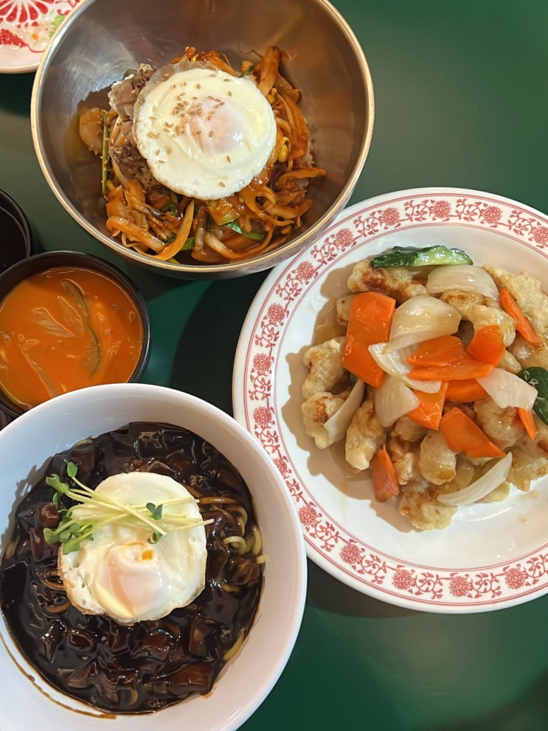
Find which of the fried egg at (135,558) and the onion piece at (479,485) lies farther from the camera. the onion piece
More than 20 cm wide: is that true of the fried egg at (135,558)? no
How far from the fried pork piece at (385,281) is the carrot slice at (367,334)? 4 cm
